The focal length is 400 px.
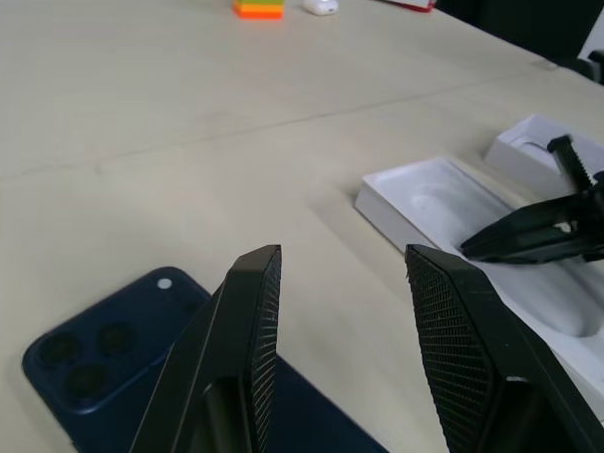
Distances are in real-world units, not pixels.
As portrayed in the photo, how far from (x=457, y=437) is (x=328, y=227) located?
17.9 centimetres

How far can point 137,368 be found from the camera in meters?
0.156

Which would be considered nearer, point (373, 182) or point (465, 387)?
point (465, 387)

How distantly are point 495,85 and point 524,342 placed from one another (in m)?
0.512

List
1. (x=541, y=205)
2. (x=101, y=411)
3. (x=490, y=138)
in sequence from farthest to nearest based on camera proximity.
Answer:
(x=490, y=138) → (x=541, y=205) → (x=101, y=411)

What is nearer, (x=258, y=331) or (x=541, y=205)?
(x=258, y=331)

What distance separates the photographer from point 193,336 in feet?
0.216

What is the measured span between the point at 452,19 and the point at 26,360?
31.51 inches

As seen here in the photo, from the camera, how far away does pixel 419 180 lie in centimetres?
28.6

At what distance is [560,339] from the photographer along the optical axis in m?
0.203

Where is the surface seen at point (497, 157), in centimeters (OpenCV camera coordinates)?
(17.0, -6.0, 33.6)

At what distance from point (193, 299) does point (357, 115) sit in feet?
0.794

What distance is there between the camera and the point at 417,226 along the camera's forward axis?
0.775 ft

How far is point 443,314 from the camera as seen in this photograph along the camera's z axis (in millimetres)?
78

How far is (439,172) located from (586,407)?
25.8 centimetres

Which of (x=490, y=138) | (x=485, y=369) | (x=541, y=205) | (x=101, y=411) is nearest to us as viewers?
(x=485, y=369)

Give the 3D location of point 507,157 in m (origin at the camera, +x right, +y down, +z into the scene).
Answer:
(0.177, -0.059, 0.331)

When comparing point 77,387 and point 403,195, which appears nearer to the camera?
point 77,387

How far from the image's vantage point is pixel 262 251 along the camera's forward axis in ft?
0.314

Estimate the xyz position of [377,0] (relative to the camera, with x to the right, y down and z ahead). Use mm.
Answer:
(136, -409, 696)

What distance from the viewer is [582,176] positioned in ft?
0.764

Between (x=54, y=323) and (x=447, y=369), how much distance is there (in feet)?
0.543

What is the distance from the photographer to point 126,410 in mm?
145
